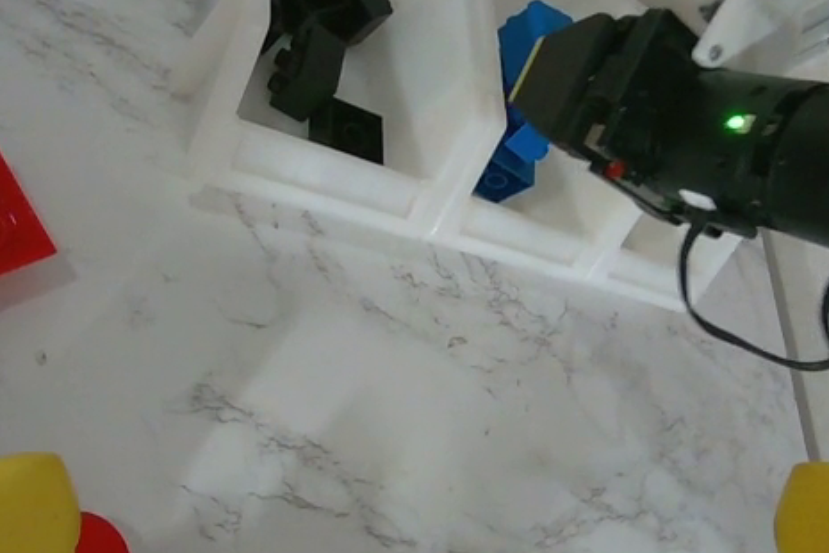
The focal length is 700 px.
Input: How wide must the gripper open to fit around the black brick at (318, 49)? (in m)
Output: 0.044
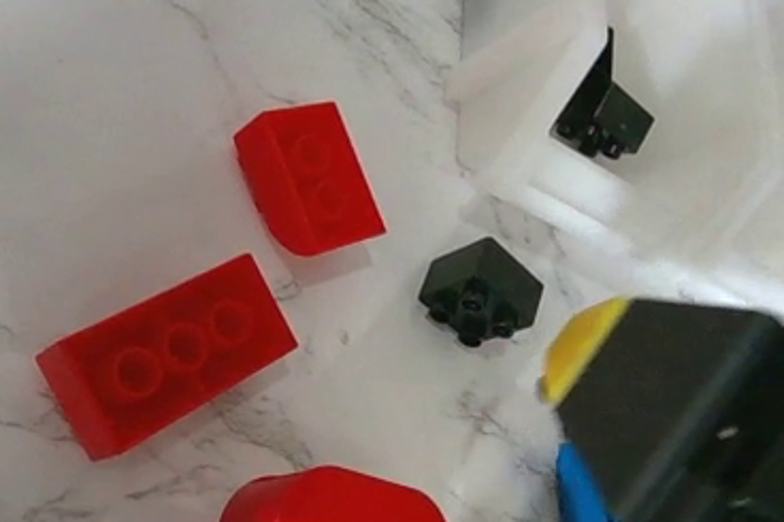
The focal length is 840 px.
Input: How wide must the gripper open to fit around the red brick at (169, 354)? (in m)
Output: 0.031
